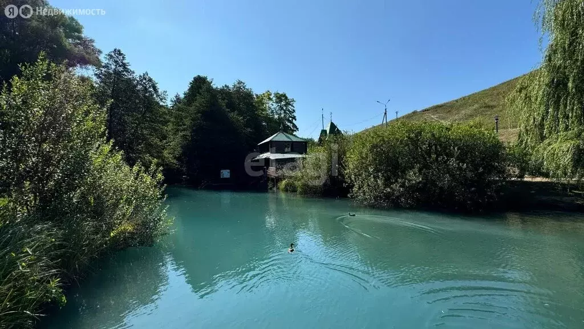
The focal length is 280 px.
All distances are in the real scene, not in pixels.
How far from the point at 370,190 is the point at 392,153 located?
272 centimetres

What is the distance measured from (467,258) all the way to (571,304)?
297cm

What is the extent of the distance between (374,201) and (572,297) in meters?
12.0

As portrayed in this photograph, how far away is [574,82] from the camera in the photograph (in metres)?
11.2

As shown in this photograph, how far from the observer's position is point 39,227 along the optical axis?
18.4 feet

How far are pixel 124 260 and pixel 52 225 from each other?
3423mm

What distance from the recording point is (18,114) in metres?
6.25

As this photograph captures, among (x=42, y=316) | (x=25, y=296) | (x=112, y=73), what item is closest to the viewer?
(x=25, y=296)

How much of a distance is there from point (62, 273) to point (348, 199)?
18.3 m

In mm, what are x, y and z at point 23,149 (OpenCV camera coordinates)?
(-5906, -332, 6250)

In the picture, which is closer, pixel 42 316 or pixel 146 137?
pixel 42 316

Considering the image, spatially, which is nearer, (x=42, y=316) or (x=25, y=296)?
(x=25, y=296)

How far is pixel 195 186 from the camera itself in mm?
36562

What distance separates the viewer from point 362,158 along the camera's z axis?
64.2 ft

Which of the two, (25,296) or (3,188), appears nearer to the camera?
(25,296)

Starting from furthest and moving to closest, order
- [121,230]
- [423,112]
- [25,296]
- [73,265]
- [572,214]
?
[423,112], [572,214], [121,230], [73,265], [25,296]

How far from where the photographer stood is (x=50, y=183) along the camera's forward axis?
6672mm

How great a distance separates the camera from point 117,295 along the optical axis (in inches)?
272

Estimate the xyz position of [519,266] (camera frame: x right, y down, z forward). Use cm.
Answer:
(648, 290, 812)

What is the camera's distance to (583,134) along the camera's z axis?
11398 millimetres

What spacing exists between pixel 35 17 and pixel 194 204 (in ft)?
60.5

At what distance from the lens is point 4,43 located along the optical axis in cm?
1967

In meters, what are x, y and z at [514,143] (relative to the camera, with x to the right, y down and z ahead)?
(12.47, -1.20, 15.93)
